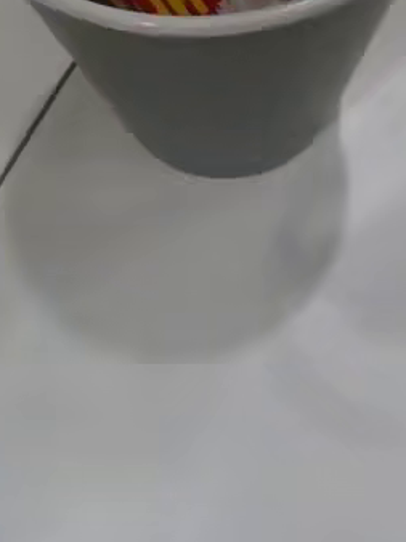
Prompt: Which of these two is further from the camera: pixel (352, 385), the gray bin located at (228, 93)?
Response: pixel (352, 385)

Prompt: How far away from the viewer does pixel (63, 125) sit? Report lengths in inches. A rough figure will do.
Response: 17

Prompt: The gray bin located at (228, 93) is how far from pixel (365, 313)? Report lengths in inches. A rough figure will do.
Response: 7

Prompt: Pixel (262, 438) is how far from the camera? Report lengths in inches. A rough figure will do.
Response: 15

